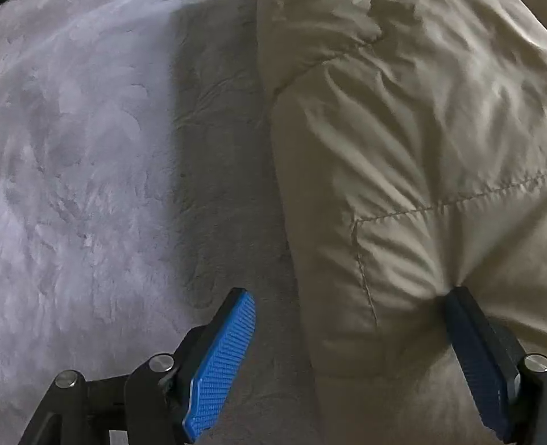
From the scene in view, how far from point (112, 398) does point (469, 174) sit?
0.389 ft

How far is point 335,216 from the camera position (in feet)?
0.364

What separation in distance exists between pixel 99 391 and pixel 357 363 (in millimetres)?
79

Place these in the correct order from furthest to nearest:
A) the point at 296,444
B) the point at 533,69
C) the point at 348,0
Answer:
the point at 296,444
the point at 348,0
the point at 533,69

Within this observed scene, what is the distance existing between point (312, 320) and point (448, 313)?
46 mm

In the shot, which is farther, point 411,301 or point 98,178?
point 98,178

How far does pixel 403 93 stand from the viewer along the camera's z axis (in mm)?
105

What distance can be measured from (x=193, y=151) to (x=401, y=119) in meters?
0.143

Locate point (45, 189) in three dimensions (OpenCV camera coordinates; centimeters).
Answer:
(-17.0, -2.0, 21.9)

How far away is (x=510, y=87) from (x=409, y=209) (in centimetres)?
5.8

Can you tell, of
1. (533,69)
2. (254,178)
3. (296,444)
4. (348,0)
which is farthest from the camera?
(254,178)

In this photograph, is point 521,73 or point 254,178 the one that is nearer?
point 521,73

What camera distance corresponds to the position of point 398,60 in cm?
10.9

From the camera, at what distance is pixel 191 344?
89 mm

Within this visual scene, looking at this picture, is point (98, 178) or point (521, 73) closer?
point (521, 73)

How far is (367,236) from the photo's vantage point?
0.104 meters

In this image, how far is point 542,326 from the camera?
84 mm

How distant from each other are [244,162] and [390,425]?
16.1 centimetres

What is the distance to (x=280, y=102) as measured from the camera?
0.138 metres

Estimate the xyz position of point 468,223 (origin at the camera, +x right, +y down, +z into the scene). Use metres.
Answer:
(0.059, 0.001, 0.095)

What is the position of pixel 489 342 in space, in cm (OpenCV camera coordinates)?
(5.1, 3.1, 7.1)

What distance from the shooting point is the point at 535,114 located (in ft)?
0.294

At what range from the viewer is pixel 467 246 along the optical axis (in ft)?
0.312
